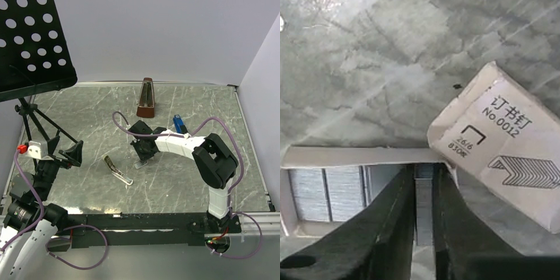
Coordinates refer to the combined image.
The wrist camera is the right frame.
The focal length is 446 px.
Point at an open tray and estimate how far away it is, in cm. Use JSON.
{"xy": [324, 193], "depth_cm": 15.5}
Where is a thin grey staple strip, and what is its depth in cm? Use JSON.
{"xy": [424, 215], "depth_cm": 14.8}
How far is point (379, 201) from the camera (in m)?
0.113
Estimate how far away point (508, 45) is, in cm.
13.5
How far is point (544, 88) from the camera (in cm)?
14.1
